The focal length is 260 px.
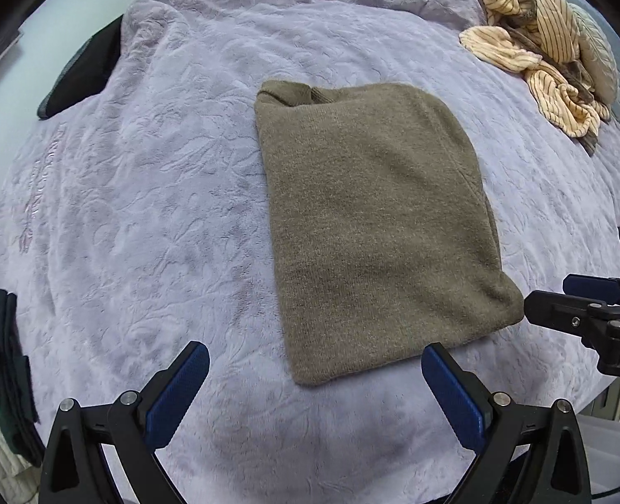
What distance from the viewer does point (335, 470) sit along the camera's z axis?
153 mm

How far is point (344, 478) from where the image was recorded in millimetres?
149

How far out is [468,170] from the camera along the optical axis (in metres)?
0.192

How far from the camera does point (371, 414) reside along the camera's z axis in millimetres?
176

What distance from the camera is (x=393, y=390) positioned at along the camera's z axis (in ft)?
0.600

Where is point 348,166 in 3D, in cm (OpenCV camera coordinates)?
(2.8, -6.3, 17.8)

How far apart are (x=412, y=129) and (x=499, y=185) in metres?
0.149

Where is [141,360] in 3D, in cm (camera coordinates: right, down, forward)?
(-15.6, 9.6, 18.2)

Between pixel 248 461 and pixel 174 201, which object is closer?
pixel 248 461

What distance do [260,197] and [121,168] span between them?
18.0cm

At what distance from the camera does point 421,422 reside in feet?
0.559

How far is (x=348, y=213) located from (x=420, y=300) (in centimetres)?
8.5

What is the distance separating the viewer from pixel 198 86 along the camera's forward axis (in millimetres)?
254

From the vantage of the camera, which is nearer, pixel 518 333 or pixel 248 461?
pixel 248 461

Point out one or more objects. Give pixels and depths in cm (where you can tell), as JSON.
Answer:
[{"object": "olive knit sweater", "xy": [378, 219], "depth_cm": 17.8}, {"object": "striped yellow garment", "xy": [548, 69]}]

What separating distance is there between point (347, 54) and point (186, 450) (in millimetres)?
507

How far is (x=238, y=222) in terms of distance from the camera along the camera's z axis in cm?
21.8
